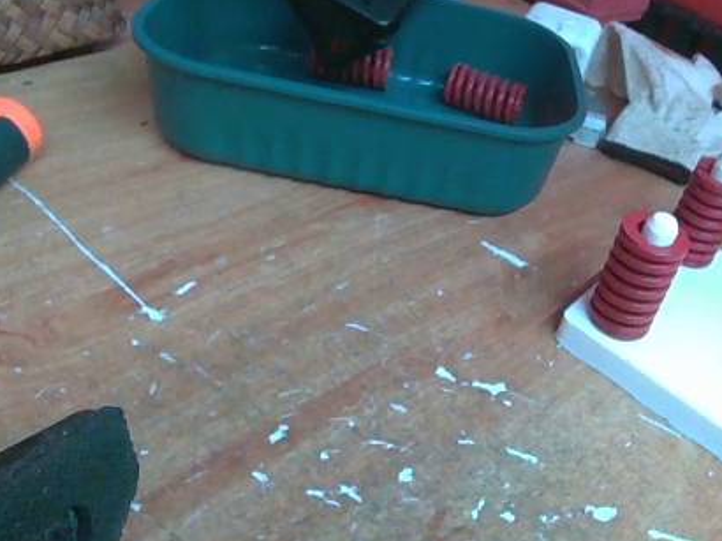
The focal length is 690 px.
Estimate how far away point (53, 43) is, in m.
0.397
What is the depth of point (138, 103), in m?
0.404
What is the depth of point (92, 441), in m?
0.086
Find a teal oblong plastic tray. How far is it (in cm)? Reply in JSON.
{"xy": [222, 39], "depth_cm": 45.6}
